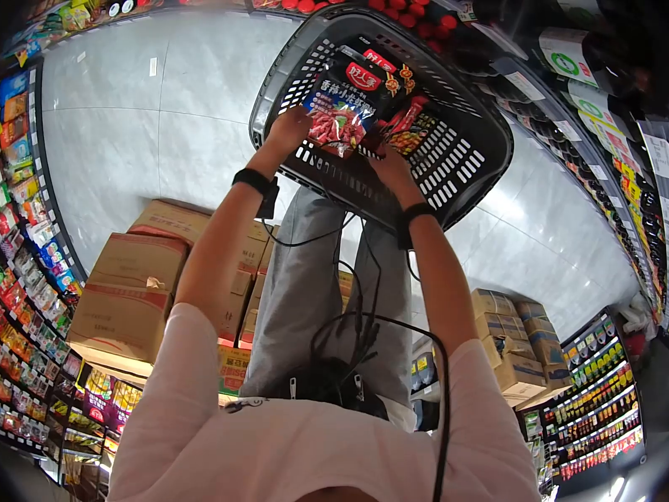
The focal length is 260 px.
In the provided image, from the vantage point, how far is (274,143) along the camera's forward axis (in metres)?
0.337

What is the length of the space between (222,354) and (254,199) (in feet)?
1.981

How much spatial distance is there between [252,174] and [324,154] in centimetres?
33.7

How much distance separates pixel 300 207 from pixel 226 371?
0.548 m

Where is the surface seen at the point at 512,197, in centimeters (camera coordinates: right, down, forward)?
(85.0, -25.7, 99.9)

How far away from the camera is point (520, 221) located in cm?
105.3

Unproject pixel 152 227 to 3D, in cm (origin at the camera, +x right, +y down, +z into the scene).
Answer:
(-80.2, -10.6, 93.2)

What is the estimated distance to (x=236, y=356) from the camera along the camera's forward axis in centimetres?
71.7

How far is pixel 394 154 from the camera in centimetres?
44.7

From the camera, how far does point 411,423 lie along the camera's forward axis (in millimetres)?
388

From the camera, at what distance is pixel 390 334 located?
0.483 m

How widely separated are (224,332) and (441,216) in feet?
2.353

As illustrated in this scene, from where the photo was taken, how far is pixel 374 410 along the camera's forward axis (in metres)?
0.323

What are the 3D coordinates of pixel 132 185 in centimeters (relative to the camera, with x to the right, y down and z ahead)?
(-100.2, -33.0, 95.8)

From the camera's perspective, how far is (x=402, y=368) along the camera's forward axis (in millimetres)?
449

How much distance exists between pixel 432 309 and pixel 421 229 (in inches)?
4.69

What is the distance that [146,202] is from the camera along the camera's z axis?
3.382 feet

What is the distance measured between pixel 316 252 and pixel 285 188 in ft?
1.828
